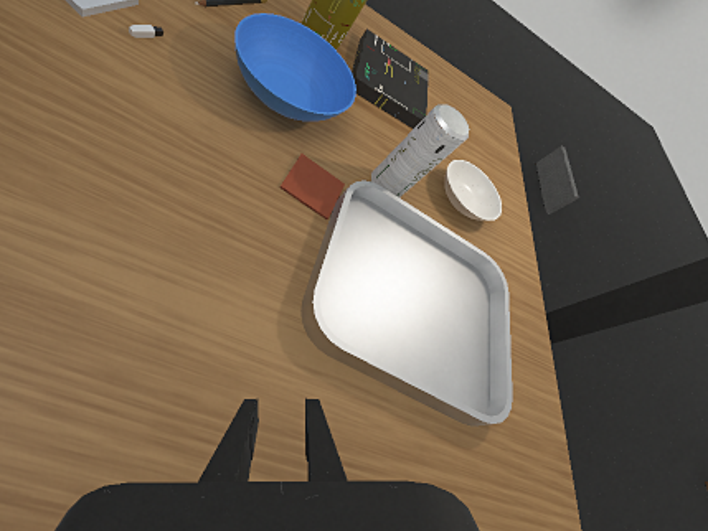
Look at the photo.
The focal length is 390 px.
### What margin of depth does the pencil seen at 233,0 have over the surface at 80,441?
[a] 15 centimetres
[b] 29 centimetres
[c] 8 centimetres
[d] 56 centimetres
b

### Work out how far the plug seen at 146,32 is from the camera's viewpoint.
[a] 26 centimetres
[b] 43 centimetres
b

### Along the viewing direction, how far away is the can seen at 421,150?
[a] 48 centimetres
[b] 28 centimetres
a

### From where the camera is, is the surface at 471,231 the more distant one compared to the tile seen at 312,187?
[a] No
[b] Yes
b

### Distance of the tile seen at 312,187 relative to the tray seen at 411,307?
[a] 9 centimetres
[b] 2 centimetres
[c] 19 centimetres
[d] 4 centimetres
c

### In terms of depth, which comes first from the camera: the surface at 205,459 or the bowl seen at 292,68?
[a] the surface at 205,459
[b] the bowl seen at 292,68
a

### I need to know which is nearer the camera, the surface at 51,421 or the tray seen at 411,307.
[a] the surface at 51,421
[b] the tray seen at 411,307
a

